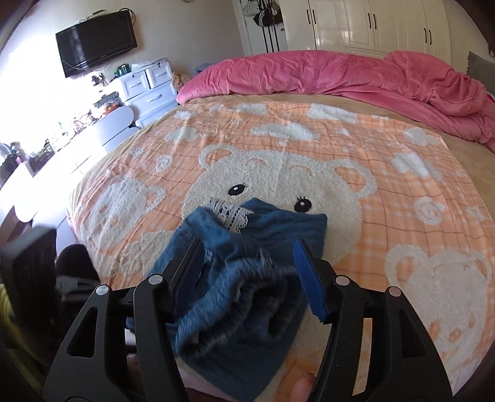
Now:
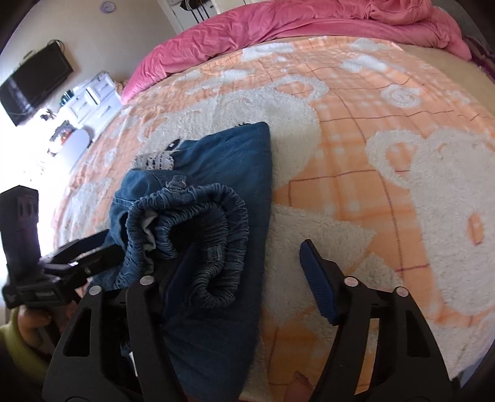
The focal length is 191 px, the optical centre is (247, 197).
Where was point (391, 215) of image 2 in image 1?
hidden
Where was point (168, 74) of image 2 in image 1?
[230, 92]
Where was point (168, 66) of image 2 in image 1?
[233, 85]
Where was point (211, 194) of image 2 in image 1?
[288, 275]
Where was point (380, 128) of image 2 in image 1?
[402, 241]
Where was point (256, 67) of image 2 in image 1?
[321, 132]
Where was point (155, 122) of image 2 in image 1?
[218, 150]
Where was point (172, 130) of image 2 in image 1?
[237, 171]
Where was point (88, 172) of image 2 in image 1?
[134, 166]
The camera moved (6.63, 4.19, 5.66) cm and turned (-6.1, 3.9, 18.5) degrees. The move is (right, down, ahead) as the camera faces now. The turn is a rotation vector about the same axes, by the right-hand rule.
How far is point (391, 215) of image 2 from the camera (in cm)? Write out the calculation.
In image 1: hidden, so can't triangulate
Depth ≈ 10.4 cm
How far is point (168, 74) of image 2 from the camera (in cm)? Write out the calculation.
In image 1: (230, 92)
Lens distortion: too large to triangulate
Depth ≈ 69.3 cm
